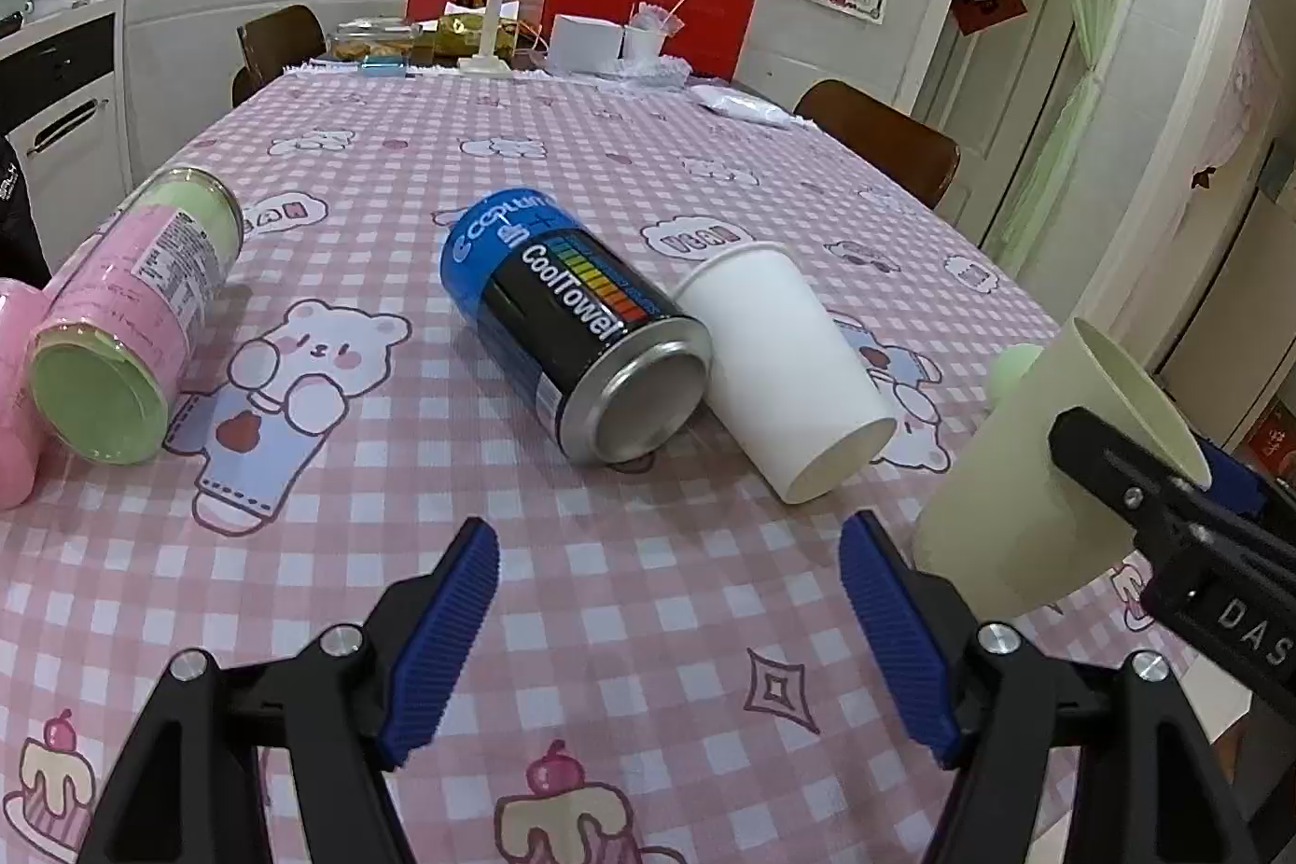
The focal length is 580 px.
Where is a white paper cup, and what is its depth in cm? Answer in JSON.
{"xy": [784, 365], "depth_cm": 20.2}
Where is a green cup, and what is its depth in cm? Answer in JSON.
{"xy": [1026, 487], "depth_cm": 15.0}
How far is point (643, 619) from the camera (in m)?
0.167
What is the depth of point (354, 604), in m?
0.143
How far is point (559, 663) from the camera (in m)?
0.149
